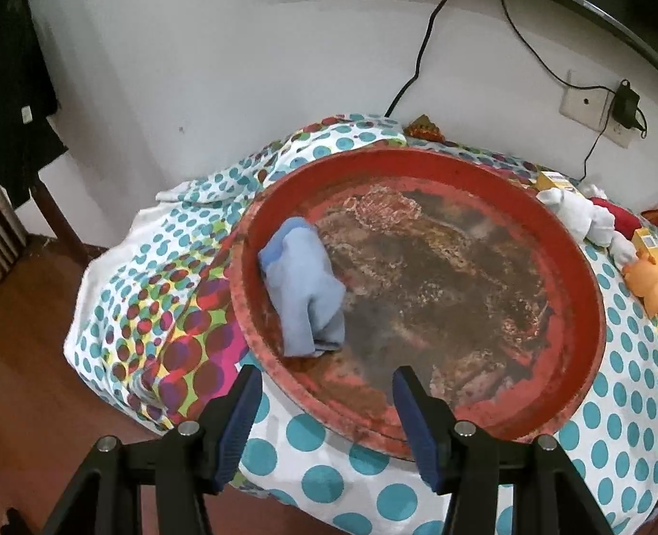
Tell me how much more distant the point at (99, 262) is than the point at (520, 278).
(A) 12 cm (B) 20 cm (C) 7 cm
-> (B) 20 cm
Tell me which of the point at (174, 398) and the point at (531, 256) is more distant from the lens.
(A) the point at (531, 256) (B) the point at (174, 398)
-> (A) the point at (531, 256)
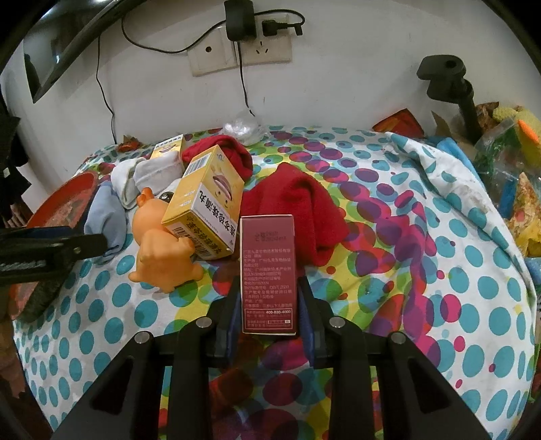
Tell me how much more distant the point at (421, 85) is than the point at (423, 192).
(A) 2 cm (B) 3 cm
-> (B) 3 cm
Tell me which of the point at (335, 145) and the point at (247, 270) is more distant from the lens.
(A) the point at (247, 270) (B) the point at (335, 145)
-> (B) the point at (335, 145)
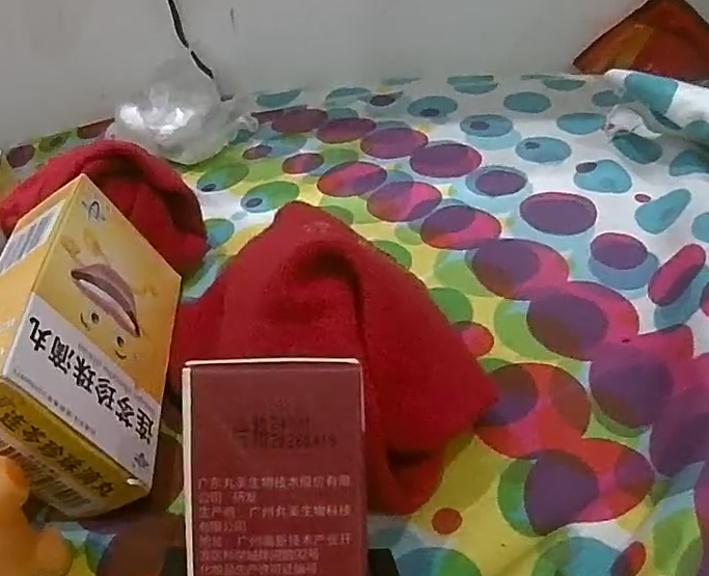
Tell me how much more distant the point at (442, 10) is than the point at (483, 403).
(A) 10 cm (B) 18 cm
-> (B) 18 cm
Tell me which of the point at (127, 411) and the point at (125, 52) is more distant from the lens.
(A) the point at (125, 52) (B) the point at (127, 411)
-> (A) the point at (125, 52)
